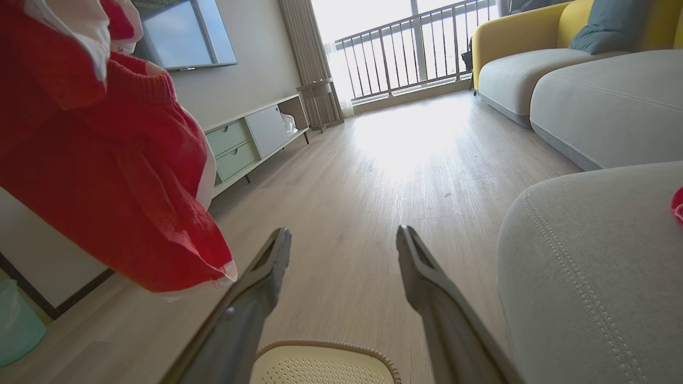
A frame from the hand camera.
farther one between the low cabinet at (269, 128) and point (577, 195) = low cabinet at (269, 128)
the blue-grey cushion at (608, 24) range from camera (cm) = 117
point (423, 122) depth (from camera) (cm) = 220
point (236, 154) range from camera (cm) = 169
